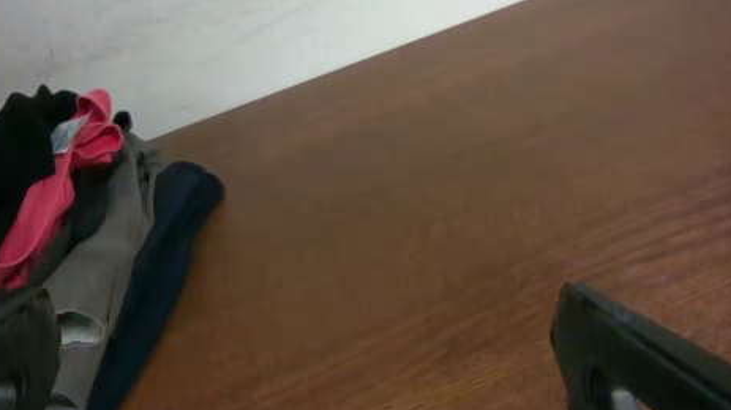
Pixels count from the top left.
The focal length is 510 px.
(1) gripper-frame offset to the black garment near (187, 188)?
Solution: 10.3 cm left / 16.2 cm down / 29.7 cm forward
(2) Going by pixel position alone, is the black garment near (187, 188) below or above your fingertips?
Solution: Above
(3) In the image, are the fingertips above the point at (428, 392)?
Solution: Yes
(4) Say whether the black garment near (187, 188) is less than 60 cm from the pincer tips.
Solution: Yes
